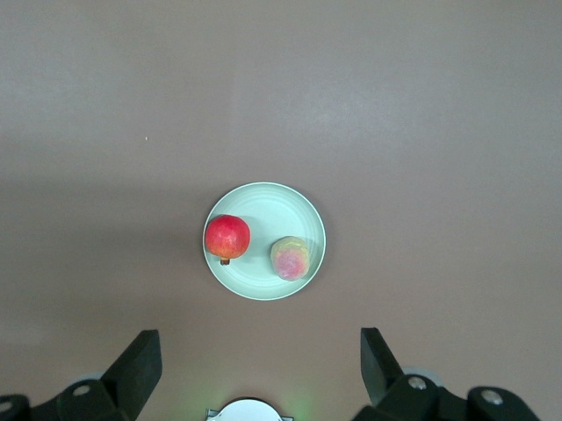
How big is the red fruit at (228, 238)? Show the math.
Actual span ≈ 7.9 cm
Edges: (211, 220), (243, 254)
Span in pixels = √((243 - 211)² + (254 - 220)²) = 47 px
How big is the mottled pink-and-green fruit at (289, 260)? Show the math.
Actual span ≈ 7.6 cm
Edges: (289, 237), (289, 280)
Span in pixels = 280 - 237 = 43 px
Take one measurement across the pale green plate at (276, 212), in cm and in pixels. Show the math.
Actual span ≈ 22.2 cm
Edges: (264, 182), (264, 300)
Span in pixels = 300 - 182 = 118 px
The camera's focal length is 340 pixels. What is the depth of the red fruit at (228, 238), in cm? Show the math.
Distance from the camera = focal length × actual span / span in pixels = 340 × 7.9 / 47 = 57.1 cm
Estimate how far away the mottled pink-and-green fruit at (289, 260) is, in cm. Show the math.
Distance from the camera = focal length × actual span / span in pixels = 340 × 7.6 / 43 = 60.1 cm
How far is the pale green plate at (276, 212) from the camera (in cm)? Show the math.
Distance from the camera = focal length × actual span / span in pixels = 340 × 22.2 / 118 = 64.0 cm
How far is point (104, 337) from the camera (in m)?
0.68
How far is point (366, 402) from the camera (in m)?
0.71
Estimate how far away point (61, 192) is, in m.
0.62
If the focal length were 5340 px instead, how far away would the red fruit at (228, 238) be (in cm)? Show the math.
Distance from the camera = focal length × actual span / span in pixels = 5340 × 7.9 / 47 = 897.6 cm
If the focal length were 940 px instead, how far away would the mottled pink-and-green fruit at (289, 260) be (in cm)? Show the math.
Distance from the camera = focal length × actual span / span in pixels = 940 × 7.6 / 43 = 166.1 cm
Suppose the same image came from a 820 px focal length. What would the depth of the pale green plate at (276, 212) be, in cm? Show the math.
Distance from the camera = focal length × actual span / span in pixels = 820 × 22.2 / 118 = 154.3 cm
